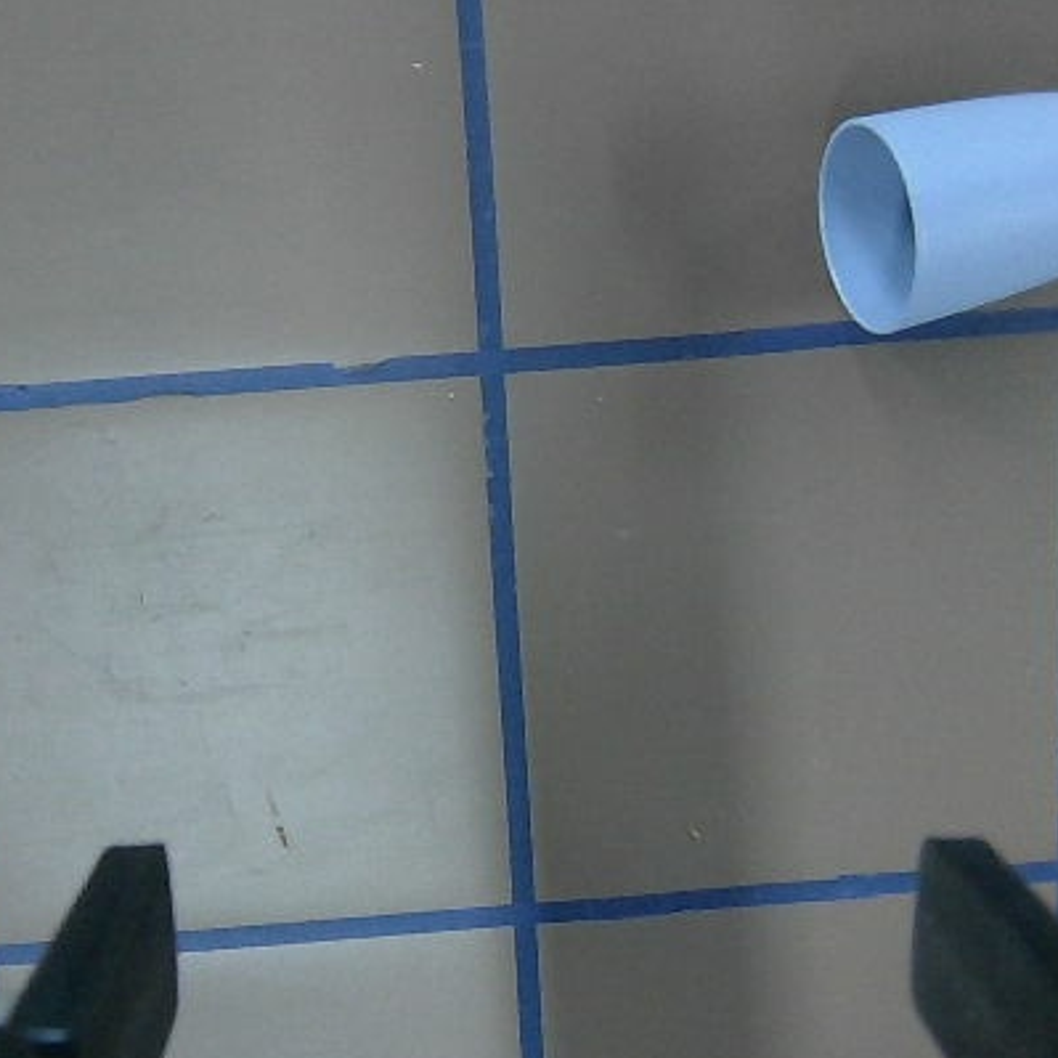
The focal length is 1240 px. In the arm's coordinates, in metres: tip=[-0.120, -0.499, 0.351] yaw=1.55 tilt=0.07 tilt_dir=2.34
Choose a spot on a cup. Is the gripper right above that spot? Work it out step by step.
Cup: pixel (971, 202)
Spot straight below the gripper: (457, 523)
Error right in the image ≈ 0.177 m
Error up in the image ≈ 0.118 m
Image right, in the arm's axes = (cos(yaw), sin(yaw)) = (cos(1.55), sin(1.55)) = (0.021, 1.000)
Image up, in the arm's axes = (-sin(yaw), cos(yaw)) = (-1.000, 0.021)
Move = error right × image right + error up × image up = 0.177 × (0.021, 1.000) + 0.118 × (-1.000, 0.021) = (-0.114, 0.179) m
New position = tip + move = (-0.120, -0.499) + (-0.114, 0.179) = (-0.234, -0.320) m
Length of the move = √((-0.114)² + 0.179²) = 0.212 m
Lined up (within 0.02 m)? 0.212 ≥ 0.02, so no
